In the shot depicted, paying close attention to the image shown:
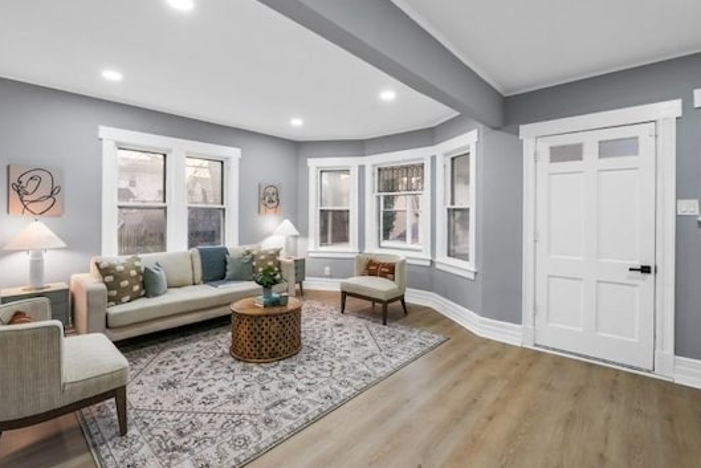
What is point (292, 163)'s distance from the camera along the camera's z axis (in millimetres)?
5943

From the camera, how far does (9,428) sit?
183cm

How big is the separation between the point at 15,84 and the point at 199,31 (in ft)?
7.68

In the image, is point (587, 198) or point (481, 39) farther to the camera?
point (587, 198)

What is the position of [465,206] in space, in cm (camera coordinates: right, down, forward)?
(145, -36, 453)

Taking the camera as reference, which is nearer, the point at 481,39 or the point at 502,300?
the point at 481,39

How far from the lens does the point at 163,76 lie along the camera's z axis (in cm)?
326

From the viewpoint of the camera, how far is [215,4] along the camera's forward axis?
210 centimetres

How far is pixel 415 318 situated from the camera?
4523 millimetres

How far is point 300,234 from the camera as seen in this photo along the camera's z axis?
6.00m

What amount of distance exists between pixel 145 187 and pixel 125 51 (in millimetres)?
2001

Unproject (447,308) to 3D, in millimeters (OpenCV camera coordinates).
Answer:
(1249, 950, 4702)

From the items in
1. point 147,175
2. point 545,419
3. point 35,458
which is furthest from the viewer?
point 147,175

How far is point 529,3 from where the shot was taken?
6.88 feet

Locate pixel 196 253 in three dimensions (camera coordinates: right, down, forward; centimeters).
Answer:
(-190, 24, 442)

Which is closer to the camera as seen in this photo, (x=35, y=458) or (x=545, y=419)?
(x=35, y=458)

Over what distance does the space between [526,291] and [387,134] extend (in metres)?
3.06

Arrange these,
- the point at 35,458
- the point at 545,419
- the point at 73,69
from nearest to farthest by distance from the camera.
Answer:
the point at 35,458 < the point at 545,419 < the point at 73,69

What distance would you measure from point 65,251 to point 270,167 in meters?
2.85

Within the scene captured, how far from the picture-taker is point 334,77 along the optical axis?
3.27m

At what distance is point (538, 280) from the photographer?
3569mm

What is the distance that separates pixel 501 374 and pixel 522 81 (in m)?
2.64

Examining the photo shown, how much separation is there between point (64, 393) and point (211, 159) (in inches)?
143
